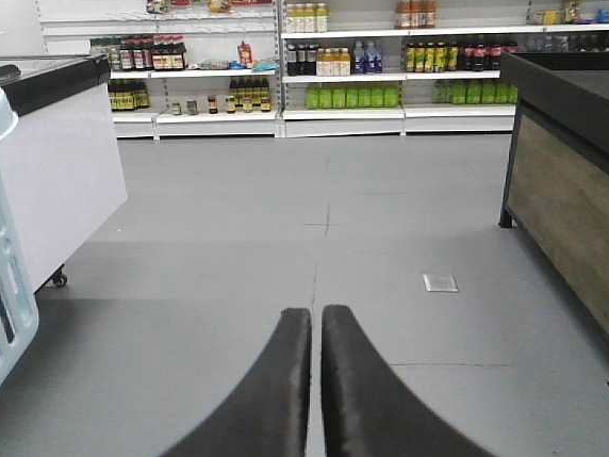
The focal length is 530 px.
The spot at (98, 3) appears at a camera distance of 397.9 centimetres.
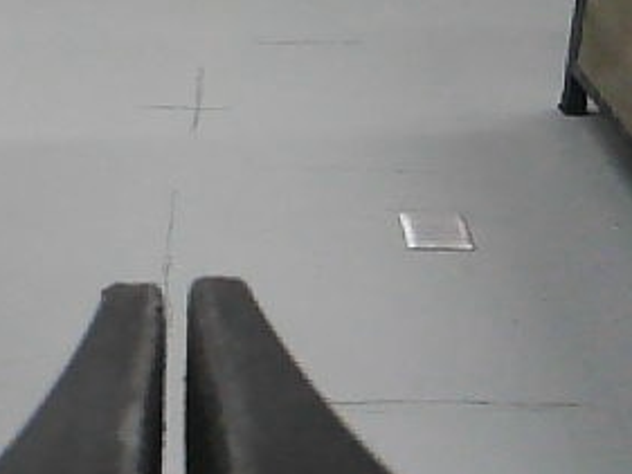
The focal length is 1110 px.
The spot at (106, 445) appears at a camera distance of 8.5 centimetres.
